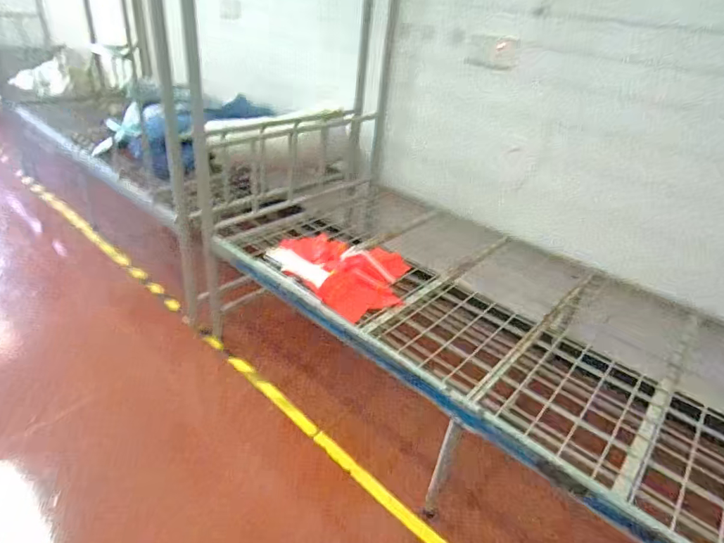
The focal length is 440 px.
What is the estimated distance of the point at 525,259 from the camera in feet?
5.48

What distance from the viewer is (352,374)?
1571 mm

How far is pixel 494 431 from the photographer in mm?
915

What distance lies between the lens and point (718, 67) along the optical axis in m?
1.26

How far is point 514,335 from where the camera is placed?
4.173ft

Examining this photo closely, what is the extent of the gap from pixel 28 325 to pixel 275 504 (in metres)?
1.33

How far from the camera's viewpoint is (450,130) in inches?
71.64

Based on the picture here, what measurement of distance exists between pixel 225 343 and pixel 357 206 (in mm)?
814

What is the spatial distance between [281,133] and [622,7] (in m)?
1.14

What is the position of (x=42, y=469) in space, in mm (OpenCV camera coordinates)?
(-945, 585, 1253)

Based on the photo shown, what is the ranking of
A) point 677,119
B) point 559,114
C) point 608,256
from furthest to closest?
1. point 608,256
2. point 559,114
3. point 677,119

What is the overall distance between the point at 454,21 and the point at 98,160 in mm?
1634

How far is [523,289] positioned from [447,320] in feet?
1.69

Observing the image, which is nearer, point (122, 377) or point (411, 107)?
point (122, 377)

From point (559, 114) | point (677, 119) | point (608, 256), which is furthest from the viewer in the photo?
point (608, 256)

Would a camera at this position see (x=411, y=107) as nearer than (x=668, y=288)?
No

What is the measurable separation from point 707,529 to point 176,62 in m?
1.74

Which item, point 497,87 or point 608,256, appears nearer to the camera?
point 497,87

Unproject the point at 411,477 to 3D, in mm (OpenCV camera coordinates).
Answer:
(158, 677, 1448)

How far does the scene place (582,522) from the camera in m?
1.31

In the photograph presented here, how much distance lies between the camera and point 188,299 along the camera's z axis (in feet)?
5.65

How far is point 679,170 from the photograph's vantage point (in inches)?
58.08

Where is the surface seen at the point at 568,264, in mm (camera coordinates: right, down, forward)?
(725, -25, 1589)
